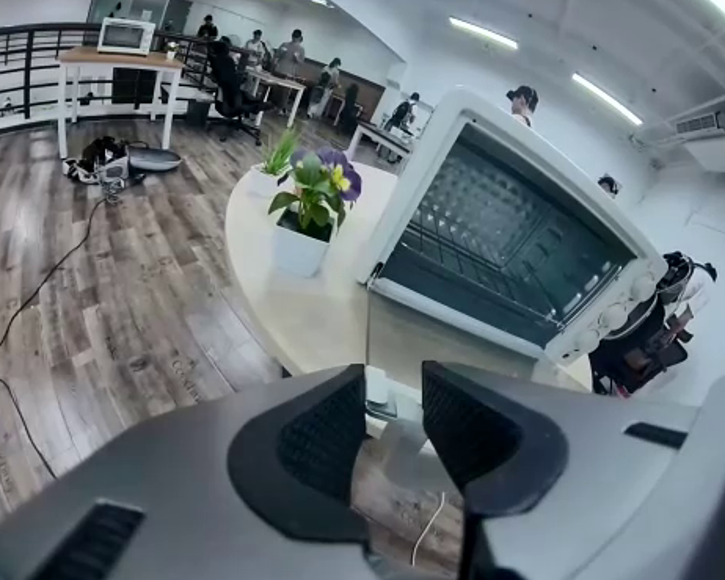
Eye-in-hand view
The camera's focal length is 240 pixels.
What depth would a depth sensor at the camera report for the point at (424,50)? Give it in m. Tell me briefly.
I'd say 3.21 m.
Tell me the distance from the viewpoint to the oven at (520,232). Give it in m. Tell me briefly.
It's 0.45 m away.
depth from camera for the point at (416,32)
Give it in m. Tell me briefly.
Its depth is about 2.99 m.
